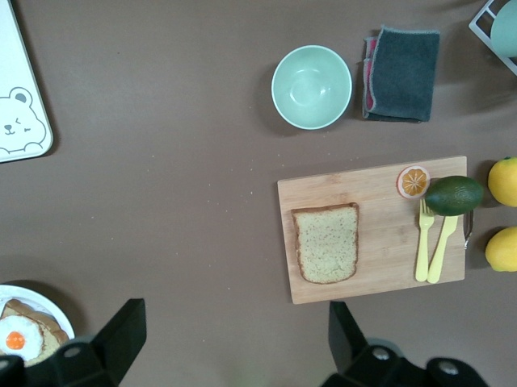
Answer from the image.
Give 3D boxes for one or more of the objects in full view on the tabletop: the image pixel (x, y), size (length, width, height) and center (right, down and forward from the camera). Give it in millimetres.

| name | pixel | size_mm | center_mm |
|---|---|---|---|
| folded dark cloth | [399, 68] | [138, 116, 42] | [225, -187, 490] |
| mint green bowl | [312, 85] | [117, 114, 49] | [80, -162, 488] |

